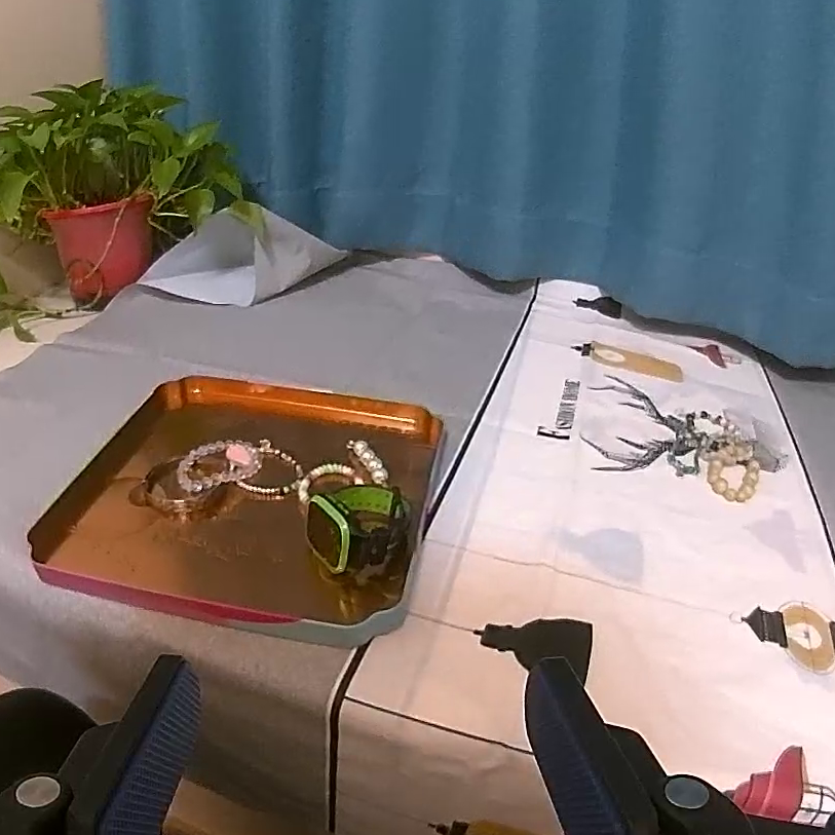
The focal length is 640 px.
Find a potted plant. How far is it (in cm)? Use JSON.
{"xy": [97, 175], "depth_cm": 66.7}
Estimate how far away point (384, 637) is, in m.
0.345
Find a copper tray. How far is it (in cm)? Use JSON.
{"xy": [239, 564], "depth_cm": 39.0}
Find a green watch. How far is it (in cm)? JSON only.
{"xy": [353, 527], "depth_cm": 36.3}
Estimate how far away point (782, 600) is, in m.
0.361
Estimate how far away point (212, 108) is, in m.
0.773
